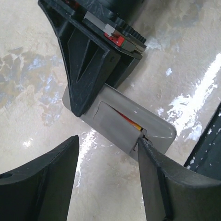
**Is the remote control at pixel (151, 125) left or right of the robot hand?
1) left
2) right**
2

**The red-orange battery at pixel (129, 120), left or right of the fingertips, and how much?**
1.9 cm right.

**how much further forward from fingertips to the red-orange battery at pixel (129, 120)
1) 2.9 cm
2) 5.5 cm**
1

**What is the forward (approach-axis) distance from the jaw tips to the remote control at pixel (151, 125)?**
2.0 cm.

